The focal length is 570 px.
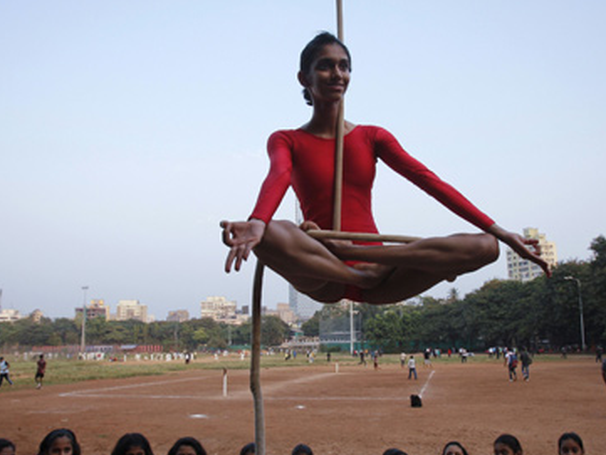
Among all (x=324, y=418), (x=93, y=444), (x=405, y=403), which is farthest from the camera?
(x=405, y=403)

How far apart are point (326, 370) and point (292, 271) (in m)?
40.1

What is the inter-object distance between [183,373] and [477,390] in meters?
23.3

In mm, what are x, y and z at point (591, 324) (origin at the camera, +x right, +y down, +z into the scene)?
(31094, 10464, 59476)

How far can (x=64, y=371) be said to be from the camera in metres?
43.4

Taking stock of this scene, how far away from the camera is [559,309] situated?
194ft

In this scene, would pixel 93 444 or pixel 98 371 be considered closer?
pixel 93 444

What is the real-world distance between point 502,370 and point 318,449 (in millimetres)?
27807

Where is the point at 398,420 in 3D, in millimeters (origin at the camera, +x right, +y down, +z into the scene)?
(2436, 4869, 14273)

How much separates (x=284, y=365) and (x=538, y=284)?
104ft

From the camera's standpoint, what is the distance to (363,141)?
2836 mm

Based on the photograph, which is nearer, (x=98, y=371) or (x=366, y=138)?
(x=366, y=138)

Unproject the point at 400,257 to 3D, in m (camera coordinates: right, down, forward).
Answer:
(0.39, 0.12, 2.26)

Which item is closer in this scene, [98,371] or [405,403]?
[405,403]

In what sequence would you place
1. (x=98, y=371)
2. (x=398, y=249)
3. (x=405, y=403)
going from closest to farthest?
(x=398, y=249)
(x=405, y=403)
(x=98, y=371)

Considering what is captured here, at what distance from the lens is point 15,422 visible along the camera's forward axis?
1577 centimetres

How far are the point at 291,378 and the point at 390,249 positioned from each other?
30.9 meters

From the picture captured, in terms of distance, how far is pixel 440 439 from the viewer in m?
11.5

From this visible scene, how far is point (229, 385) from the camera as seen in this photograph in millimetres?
27243

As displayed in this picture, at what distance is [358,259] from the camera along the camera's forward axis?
90.2 inches

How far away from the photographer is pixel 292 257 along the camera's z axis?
2138 millimetres

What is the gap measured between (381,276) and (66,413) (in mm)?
17554

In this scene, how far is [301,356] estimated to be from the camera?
7922cm
